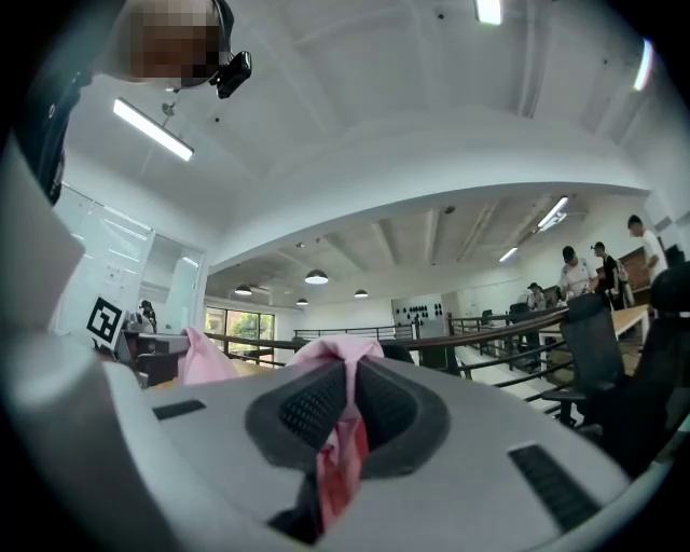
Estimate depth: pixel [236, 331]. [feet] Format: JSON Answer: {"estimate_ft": 20.0}
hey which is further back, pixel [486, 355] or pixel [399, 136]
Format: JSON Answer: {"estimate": "pixel [486, 355]"}
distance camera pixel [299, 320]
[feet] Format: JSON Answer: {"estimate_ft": 26.0}
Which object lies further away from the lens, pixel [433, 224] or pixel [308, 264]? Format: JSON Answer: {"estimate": "pixel [308, 264]"}
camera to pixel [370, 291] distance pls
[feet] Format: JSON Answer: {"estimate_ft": 23.6}
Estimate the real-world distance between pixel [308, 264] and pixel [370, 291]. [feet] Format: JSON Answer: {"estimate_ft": 9.6}
